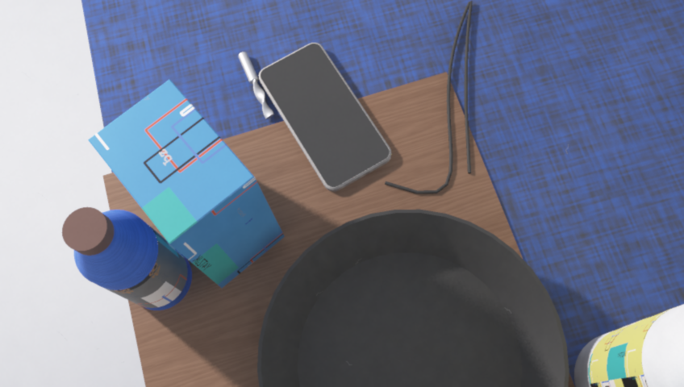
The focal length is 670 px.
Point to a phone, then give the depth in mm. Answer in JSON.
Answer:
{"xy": [324, 117], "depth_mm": 630}

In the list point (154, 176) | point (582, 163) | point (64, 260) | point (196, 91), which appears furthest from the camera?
point (64, 260)

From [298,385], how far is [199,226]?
181 mm

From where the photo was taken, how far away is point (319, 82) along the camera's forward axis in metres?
0.64

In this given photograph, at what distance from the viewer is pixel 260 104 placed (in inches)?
25.56

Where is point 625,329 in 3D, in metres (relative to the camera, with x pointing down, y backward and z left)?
(0.097, -0.478, -0.201)

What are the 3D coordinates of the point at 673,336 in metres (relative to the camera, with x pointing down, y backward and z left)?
(0.080, -0.378, -0.187)

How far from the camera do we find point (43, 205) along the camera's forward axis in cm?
148.0

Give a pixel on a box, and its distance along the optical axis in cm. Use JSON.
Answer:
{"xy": [189, 184], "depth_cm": 45.4}

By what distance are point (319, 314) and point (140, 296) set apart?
14.9 centimetres

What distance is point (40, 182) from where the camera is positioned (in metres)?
1.50

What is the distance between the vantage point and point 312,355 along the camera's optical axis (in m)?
0.56

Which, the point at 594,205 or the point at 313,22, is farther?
the point at 313,22

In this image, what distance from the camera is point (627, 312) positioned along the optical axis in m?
0.57

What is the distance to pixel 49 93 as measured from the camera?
157.0 cm

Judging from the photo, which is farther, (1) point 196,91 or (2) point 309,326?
(1) point 196,91

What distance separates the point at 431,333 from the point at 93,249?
28.2cm

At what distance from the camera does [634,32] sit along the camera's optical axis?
654 millimetres

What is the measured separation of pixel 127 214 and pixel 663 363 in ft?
1.19

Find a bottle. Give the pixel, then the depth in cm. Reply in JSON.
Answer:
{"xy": [127, 257], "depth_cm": 47.1}
